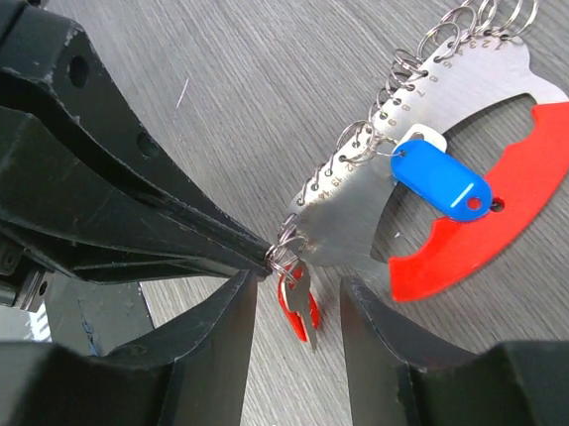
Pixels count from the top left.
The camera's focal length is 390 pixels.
<question>If the blue tag at (450, 185) got shoved away from the red-tagged key at (295, 319), would it move to the right from the camera's view?
(A) no (B) yes</question>
<answer>(B) yes</answer>
<question>On the horizontal interval spanning the centers of the red-tagged key at (295, 319) and the blue tag at (450, 185), which end, right or left, is the red-tagged key at (295, 319) at?
(A) right (B) left</question>
<answer>(B) left</answer>
